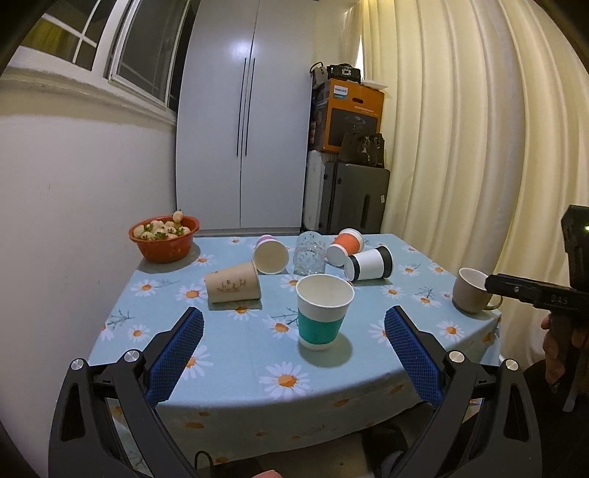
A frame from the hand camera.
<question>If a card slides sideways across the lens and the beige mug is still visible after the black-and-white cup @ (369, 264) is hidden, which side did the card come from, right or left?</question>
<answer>Left.</answer>
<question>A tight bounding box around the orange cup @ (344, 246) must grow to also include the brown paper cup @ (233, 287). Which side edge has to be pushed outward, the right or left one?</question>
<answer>Left.</answer>
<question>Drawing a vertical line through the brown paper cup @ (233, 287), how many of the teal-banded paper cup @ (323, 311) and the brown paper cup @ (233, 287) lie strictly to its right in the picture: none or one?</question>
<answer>One.</answer>
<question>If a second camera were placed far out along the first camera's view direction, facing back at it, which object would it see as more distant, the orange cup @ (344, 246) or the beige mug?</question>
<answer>The beige mug.</answer>
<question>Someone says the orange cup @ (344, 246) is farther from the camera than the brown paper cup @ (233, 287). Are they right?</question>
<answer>Yes.</answer>
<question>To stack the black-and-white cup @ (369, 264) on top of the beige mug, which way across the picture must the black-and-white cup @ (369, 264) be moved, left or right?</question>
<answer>Right.</answer>
